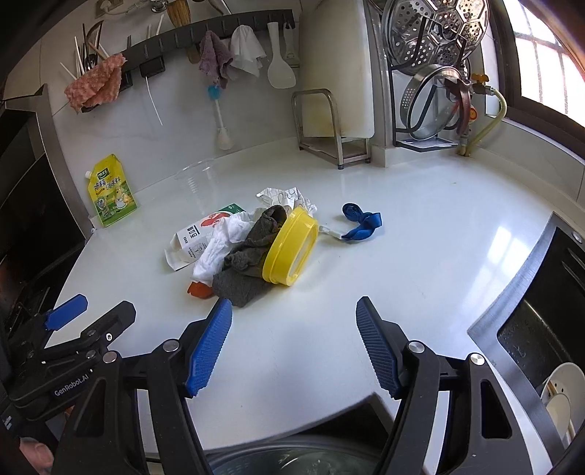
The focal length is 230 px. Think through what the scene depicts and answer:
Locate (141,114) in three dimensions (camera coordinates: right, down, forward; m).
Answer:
(-0.384, -0.340, 0.391)

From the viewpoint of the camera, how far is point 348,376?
14.0cm

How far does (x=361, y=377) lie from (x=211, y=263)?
15.8 cm

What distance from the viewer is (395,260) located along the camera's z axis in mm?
220

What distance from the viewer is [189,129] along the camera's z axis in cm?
47.0

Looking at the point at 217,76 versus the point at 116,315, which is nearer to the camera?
the point at 116,315

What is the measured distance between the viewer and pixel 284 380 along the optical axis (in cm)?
14.6

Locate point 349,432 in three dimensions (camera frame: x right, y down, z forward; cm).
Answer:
(3.9, 12.9, 11.6)

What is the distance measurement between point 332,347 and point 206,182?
0.27 metres

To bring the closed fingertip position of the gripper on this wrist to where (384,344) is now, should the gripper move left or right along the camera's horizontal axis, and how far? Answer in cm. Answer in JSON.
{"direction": "right", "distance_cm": 3.4}

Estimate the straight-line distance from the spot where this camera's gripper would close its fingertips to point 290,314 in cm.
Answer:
6.7

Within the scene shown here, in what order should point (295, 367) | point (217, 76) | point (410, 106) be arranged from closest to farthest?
1. point (295, 367)
2. point (410, 106)
3. point (217, 76)

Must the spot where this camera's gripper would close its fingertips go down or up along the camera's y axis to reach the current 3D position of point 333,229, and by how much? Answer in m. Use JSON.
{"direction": "up", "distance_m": 0.062}

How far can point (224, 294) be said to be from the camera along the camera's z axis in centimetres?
18.9

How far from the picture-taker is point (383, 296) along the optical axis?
0.19m

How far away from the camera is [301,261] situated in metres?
0.22

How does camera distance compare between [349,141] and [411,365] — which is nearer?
[411,365]

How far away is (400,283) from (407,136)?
0.35m

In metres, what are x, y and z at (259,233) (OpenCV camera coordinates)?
(-0.032, -0.015, 0.212)

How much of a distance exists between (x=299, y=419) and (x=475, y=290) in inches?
7.79

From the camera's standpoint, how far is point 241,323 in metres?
0.19

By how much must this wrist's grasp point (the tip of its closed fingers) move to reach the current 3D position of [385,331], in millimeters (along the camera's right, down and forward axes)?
(37, -2, -46)

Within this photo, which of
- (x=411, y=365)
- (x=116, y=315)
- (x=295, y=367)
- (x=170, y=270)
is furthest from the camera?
(x=170, y=270)

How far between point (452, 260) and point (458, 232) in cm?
6.0

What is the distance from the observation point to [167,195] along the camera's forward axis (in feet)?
1.69

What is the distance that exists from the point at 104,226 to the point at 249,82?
1.814 feet

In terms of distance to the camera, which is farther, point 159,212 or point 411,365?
point 159,212
